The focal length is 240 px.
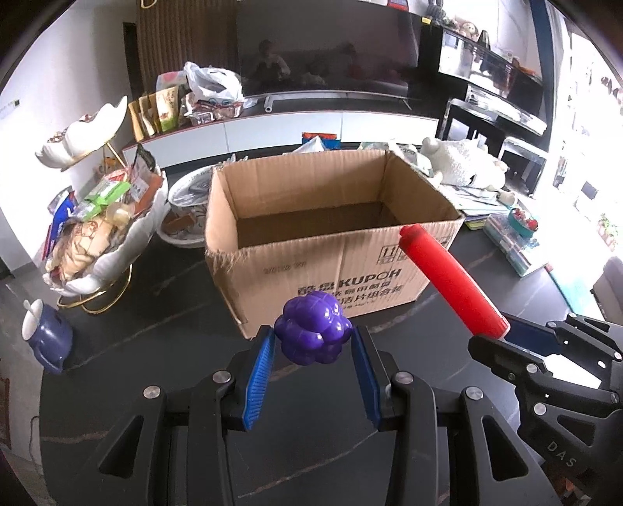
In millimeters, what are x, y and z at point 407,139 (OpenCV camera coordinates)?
(602, -825, 1272)

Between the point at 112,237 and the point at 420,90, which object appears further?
the point at 420,90

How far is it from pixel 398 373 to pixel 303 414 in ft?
0.620

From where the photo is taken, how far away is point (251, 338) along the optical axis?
0.894 feet

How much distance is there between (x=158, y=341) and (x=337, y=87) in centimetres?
163.3

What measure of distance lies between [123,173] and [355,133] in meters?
1.252

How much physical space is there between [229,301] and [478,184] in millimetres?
579

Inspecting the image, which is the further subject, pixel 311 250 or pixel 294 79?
pixel 294 79

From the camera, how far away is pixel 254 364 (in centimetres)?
8.6

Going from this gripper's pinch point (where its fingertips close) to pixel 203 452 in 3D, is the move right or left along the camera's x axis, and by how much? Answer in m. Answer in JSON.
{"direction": "left", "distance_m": 0.028}

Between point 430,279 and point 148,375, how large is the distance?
0.328 m

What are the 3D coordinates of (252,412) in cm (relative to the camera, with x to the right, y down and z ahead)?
(-2.1, 4.9, 7.1)

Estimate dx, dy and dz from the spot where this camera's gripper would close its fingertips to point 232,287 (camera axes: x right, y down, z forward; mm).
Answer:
(-64, -21, 56)

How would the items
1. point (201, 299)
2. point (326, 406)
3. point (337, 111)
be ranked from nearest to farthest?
point (326, 406) < point (201, 299) < point (337, 111)

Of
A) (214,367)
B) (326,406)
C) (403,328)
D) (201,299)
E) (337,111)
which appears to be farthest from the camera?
(337,111)

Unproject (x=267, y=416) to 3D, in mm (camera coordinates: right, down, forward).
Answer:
(-48, 156, 219)

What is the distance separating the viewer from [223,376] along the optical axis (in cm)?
7.6

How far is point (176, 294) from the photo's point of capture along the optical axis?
315mm

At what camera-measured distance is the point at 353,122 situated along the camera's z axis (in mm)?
1162

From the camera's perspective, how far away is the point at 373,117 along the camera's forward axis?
3.763 feet

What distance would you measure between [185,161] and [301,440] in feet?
4.725

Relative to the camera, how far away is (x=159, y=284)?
326 mm

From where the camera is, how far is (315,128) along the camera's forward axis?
116.7 centimetres

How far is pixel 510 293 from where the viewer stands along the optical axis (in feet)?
1.031

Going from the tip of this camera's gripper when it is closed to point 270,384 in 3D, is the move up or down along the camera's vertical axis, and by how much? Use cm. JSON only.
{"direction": "down", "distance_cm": 9.2}

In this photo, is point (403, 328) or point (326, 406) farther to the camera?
point (403, 328)

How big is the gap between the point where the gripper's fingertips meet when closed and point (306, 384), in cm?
14.5
